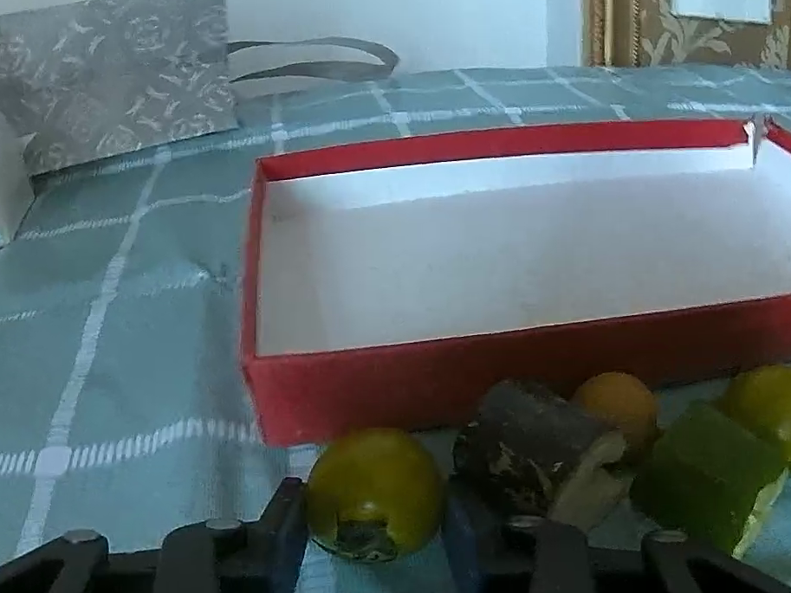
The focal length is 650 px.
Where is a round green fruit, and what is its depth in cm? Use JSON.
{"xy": [377, 494], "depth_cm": 14.0}
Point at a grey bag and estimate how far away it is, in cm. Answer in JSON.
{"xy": [87, 74], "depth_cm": 43.1}
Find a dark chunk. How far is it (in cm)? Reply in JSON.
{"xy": [533, 447], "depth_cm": 15.3}
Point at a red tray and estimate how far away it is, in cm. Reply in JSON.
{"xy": [606, 360], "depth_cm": 19.4}
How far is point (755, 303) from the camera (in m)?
0.19
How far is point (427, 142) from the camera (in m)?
0.34
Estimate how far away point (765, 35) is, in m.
0.72
